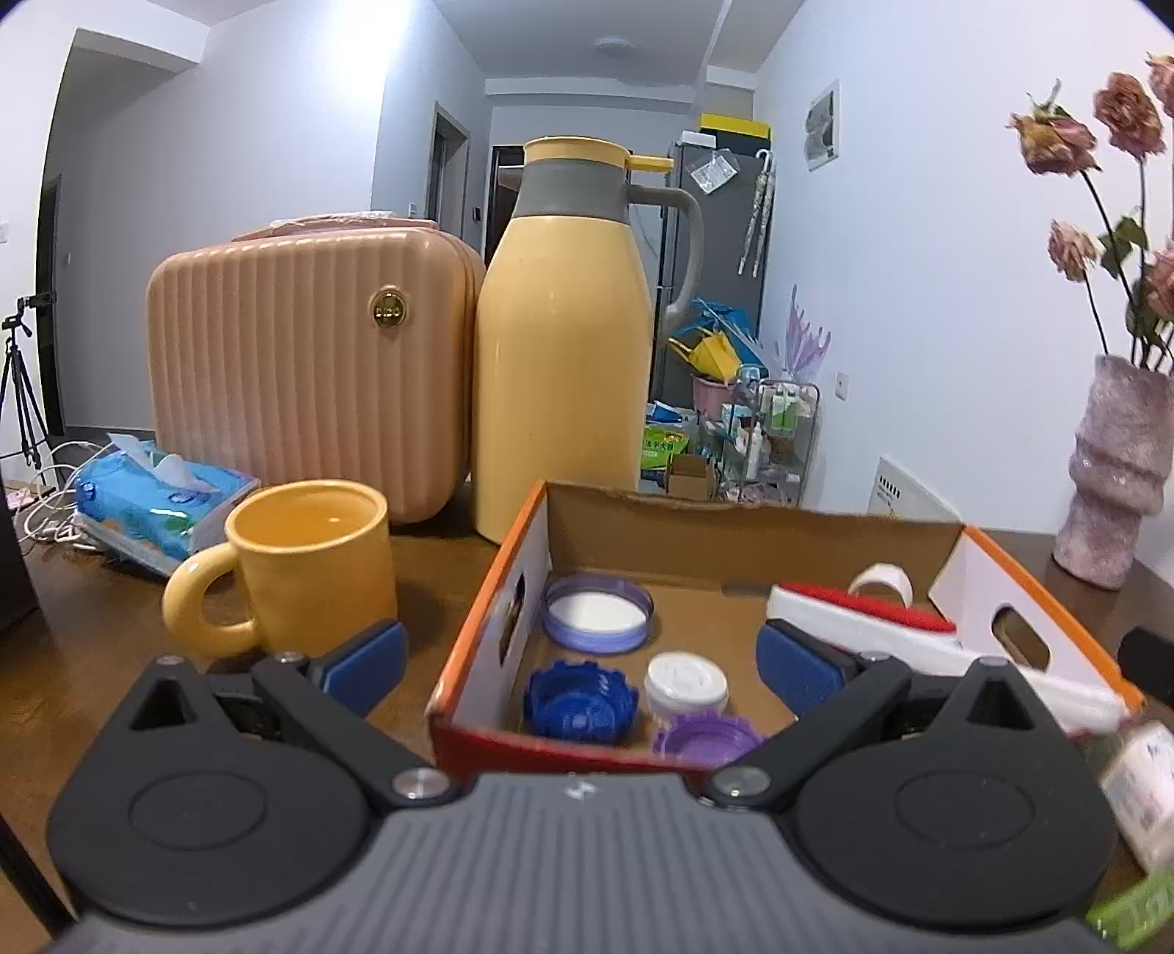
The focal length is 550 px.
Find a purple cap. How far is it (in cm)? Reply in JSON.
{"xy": [704, 734], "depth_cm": 23.0}
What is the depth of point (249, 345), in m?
0.37
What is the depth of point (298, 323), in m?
0.36
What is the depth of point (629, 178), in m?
0.37
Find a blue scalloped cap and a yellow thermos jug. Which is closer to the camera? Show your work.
Blue scalloped cap: pixel (577, 696), depth: about 25.2 cm
Yellow thermos jug: pixel (560, 344), depth: about 37.3 cm
Compare the depths: 25.2 < 37.3
Answer: blue scalloped cap
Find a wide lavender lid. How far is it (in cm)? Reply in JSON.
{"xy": [596, 613], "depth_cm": 34.0}
